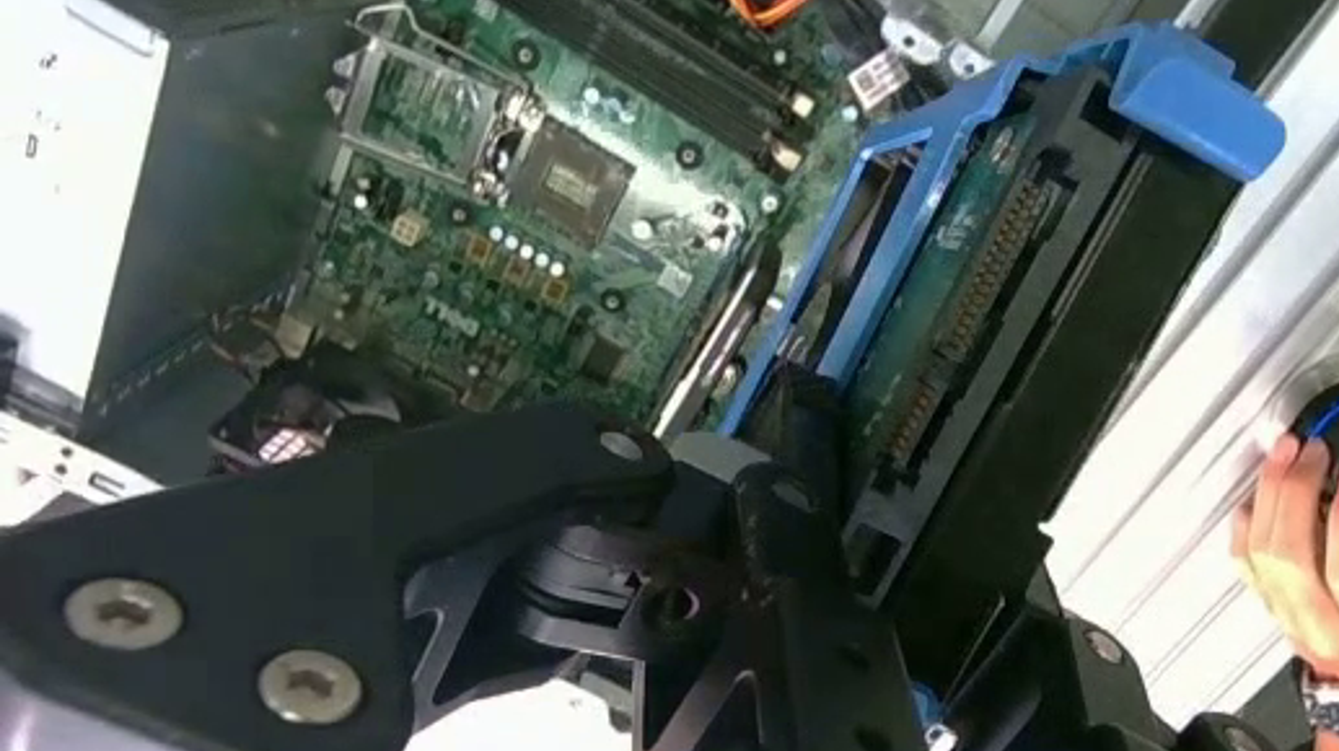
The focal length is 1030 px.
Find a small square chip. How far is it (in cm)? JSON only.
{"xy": [573, 185], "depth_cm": 43.7}
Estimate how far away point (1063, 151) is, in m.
0.115
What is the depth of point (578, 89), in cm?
41.8
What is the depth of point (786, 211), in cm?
44.1
